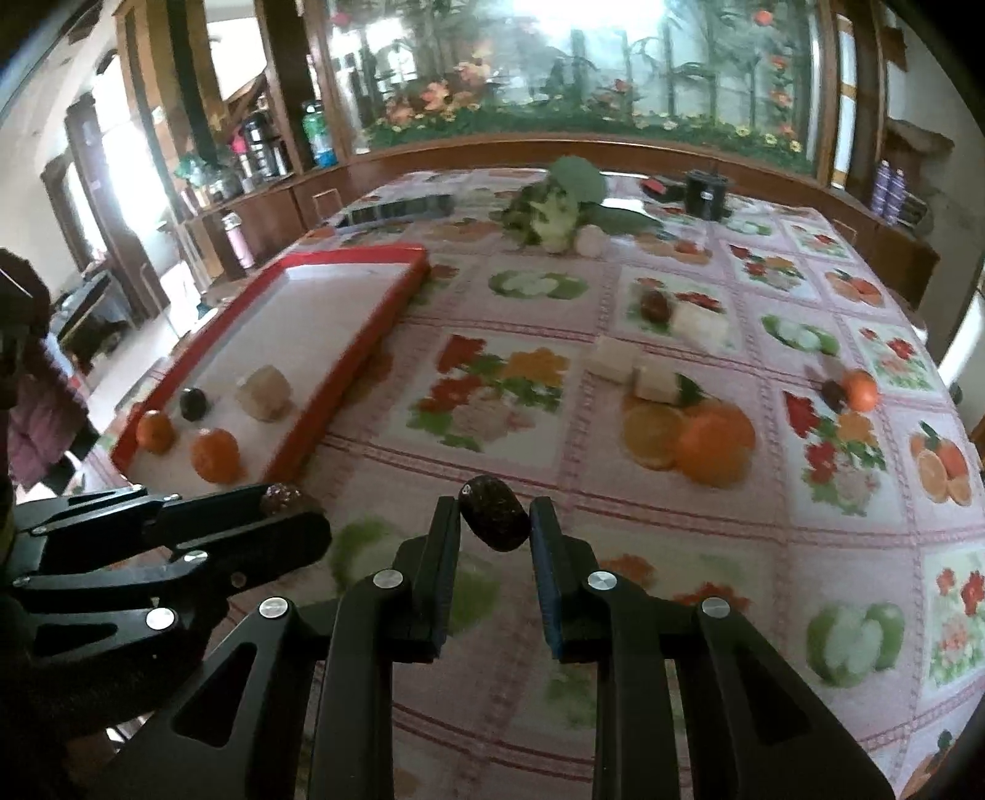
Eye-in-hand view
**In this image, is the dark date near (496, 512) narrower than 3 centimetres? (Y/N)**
Y

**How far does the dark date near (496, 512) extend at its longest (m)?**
~0.028 metres

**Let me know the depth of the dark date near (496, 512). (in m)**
~0.119 metres

